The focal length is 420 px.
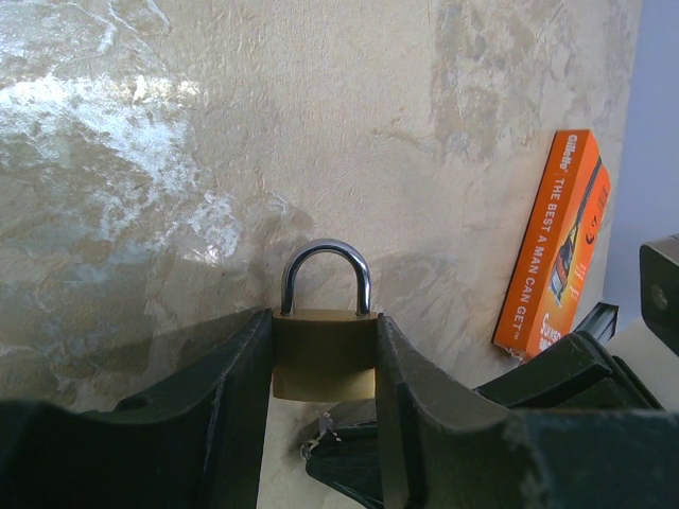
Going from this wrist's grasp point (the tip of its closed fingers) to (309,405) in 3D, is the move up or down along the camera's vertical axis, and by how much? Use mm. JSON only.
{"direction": "down", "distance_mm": 39}

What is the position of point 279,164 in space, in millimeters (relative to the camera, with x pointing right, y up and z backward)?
(-23, 33, -145)

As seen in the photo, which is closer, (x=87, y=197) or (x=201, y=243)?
(x=87, y=197)

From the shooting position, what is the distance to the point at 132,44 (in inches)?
4.19

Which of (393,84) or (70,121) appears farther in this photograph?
(393,84)

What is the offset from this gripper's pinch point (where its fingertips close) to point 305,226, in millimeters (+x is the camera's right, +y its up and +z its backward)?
(-8, 36, -11)

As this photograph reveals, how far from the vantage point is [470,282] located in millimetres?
264

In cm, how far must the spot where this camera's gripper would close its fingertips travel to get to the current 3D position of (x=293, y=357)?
1.6

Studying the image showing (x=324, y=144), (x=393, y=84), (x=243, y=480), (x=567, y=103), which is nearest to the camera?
(x=243, y=480)

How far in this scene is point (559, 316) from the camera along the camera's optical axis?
0.340 metres

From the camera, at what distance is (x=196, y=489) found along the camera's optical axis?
0.066 metres

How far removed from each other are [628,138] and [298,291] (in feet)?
1.713

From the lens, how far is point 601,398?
0.143 meters

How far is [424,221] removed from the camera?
21.5 cm

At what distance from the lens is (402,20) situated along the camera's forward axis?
0.177 meters

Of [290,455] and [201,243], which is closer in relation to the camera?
[201,243]

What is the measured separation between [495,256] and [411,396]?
22.5cm

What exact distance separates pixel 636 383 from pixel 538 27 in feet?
0.760

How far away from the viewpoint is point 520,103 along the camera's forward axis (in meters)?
0.271

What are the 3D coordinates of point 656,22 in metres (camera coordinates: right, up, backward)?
(0.347, 0.263, -0.459)

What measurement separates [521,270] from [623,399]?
0.174 metres

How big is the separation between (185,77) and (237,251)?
55mm

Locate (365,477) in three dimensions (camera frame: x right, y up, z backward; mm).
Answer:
(8, -88, -165)

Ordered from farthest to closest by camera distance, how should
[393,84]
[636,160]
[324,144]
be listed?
[636,160]
[393,84]
[324,144]

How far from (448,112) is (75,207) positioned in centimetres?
17.5

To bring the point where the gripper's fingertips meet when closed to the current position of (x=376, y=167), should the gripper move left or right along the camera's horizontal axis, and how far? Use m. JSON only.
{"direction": "right", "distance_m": 0.021}

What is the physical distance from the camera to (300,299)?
0.164m
